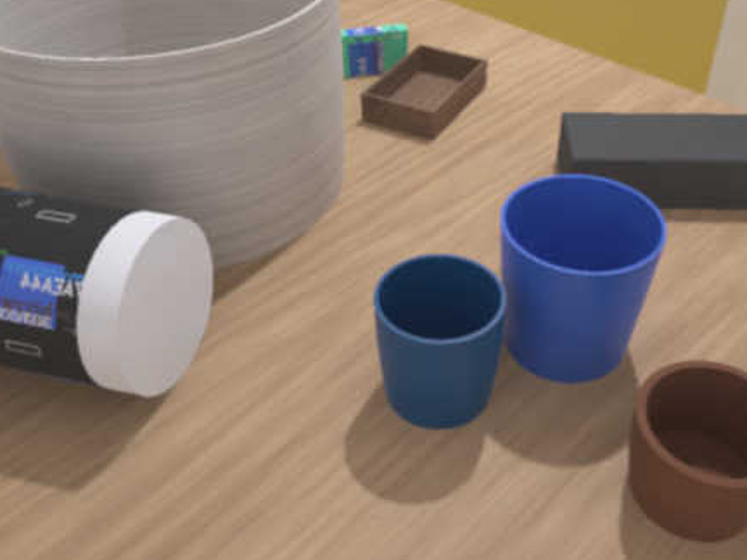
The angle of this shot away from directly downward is 49°.
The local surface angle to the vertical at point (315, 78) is 1°.
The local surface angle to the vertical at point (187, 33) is 3°.
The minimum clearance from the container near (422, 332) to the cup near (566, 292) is 0.7 centimetres.
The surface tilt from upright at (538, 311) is 5°.
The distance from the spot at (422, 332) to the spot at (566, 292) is 6.9 centimetres.
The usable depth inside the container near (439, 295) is 4.8 centimetres.
